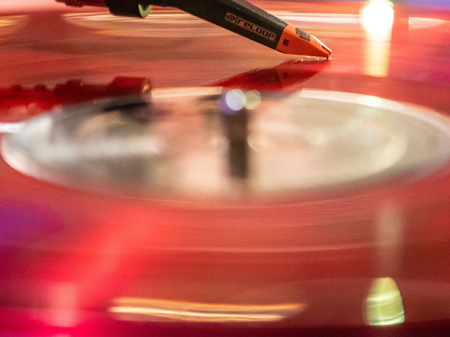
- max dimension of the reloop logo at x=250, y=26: 0.012 m
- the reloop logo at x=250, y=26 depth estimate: 0.241 m
